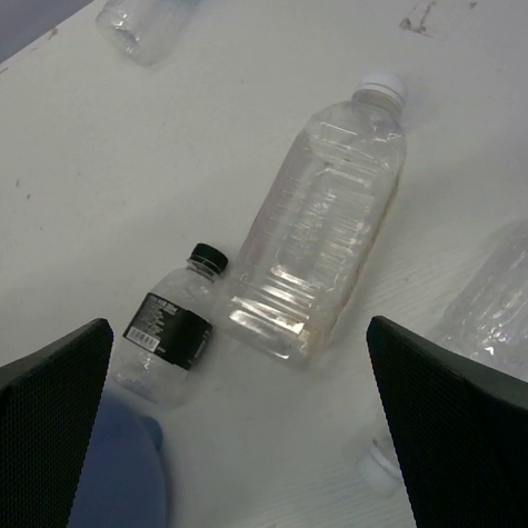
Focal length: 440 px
Asked which side of the black label located at (163, 328) the white cap located at (381, 82) is on, which answer would be a lie, left or right?
left
Which border of the frame, right or left, lies nearest the black label located at (163, 328)?
left
Scanning the photo bottom row first and moving up, which gets encountered later, the black label located at (163, 328) or the white cap located at (381, 82)?
the white cap
In a top-to-bottom list of what's in the photo, would the white cap located at (381, 82) be placed after the black label located at (163, 328)?
no
In a top-bottom mirrored copy of this photo, which side shows the white cap located at (381, 82), right or left?
right
